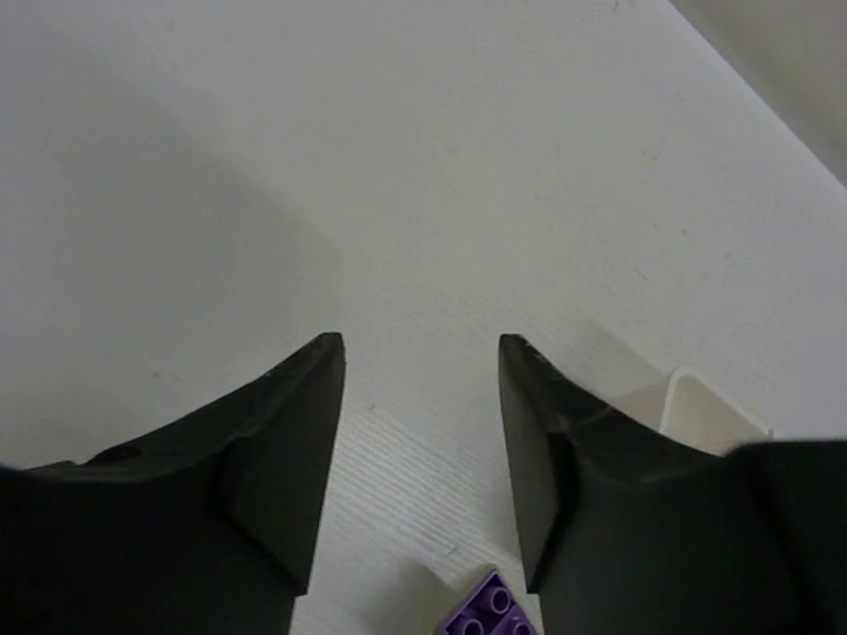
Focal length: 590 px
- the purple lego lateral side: Right.
